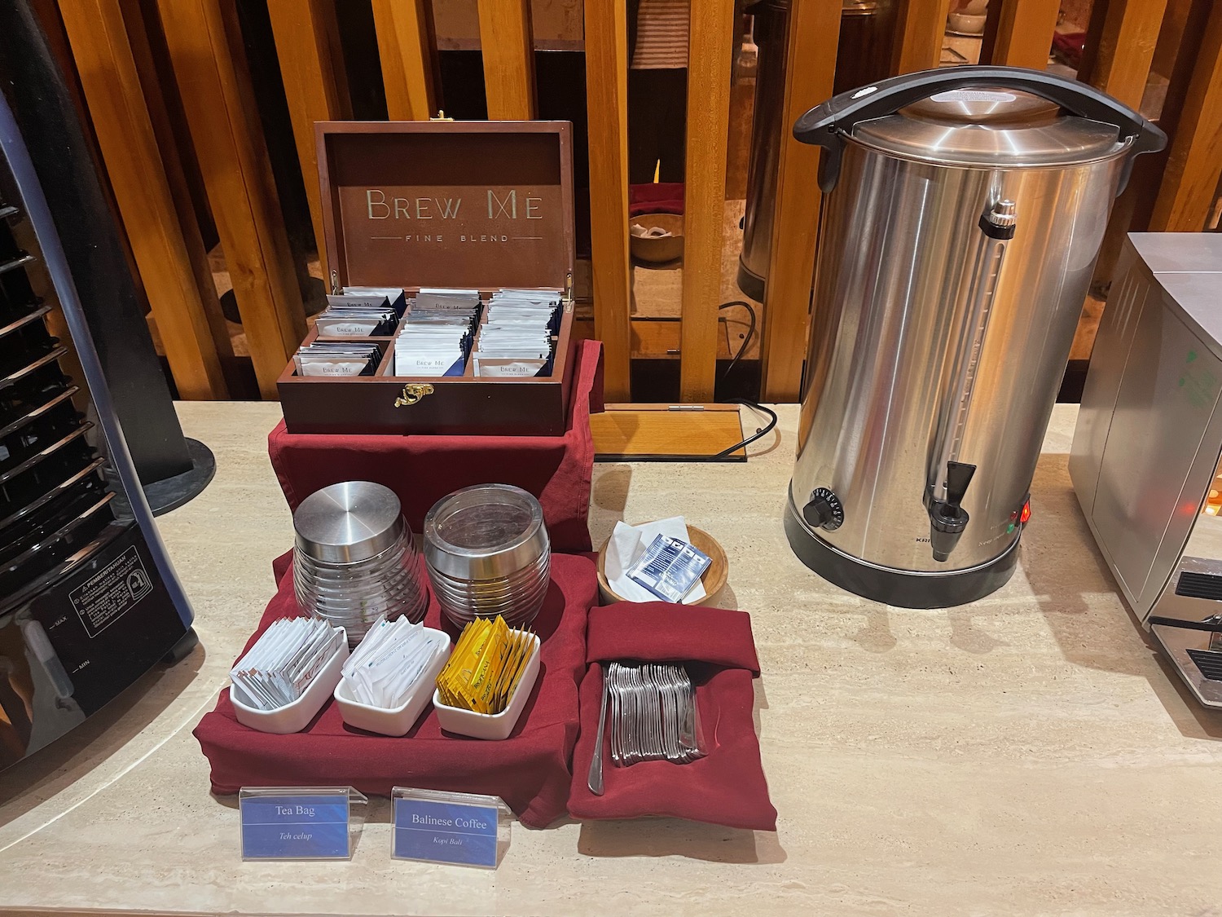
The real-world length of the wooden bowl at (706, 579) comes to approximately 11.9 centimetres.
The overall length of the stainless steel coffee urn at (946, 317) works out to 44.1 centimetres.
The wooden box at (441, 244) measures 24.6 centimetres across.
